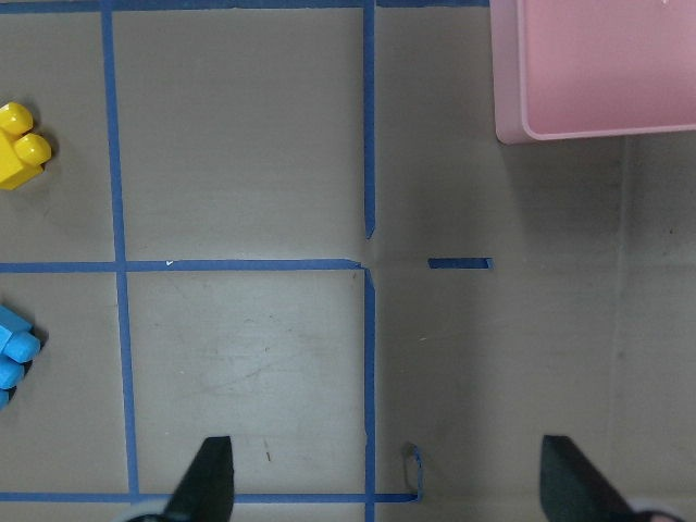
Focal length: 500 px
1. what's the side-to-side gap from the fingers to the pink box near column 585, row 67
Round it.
Just about 0.20 meters to the right.
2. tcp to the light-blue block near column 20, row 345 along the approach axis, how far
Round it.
Approx. 0.30 meters.
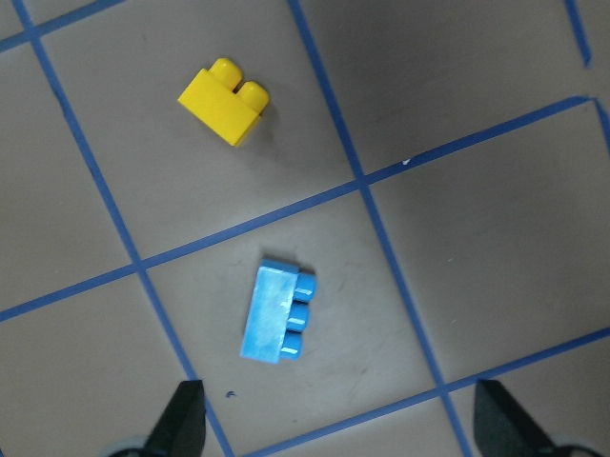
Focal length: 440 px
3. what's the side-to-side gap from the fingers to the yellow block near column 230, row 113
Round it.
Just about 0.08 meters to the left.
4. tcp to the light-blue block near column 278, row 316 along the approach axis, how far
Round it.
Approx. 0.26 meters.
